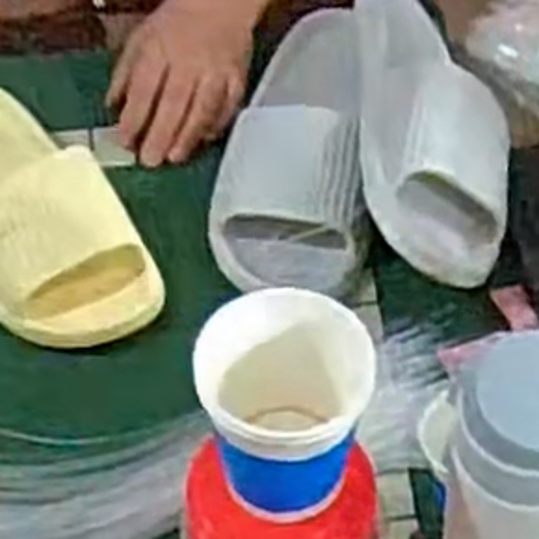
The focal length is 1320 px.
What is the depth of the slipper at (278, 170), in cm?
87.8
